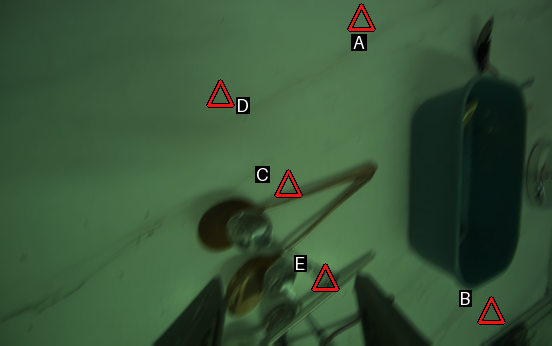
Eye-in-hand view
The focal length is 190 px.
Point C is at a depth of 20.5 cm.
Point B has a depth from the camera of 41.9 cm.
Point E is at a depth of 23.3 cm.
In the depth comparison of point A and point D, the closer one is point D.
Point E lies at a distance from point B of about 46.7 cm.
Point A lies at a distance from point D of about 19.0 cm.
